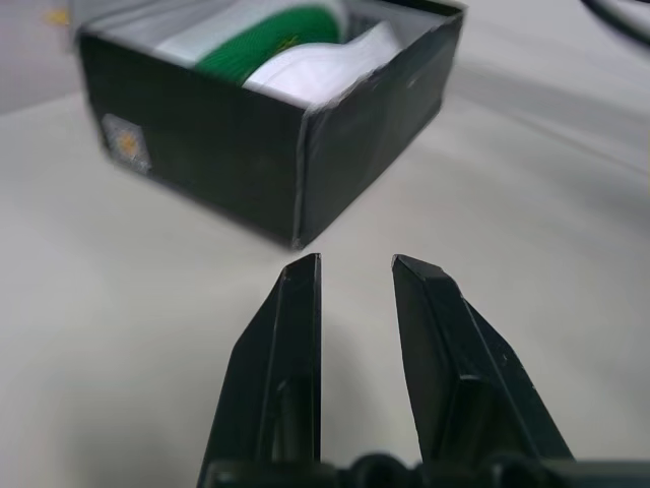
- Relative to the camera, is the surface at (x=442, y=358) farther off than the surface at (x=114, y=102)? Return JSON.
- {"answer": false}
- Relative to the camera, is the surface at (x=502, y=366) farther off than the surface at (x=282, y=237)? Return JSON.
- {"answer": false}
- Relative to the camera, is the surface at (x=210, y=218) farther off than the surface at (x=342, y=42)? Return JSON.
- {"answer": false}
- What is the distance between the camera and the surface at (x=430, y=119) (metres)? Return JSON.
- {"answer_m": 0.268}
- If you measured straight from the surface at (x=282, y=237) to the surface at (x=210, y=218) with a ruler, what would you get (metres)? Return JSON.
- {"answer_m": 0.041}
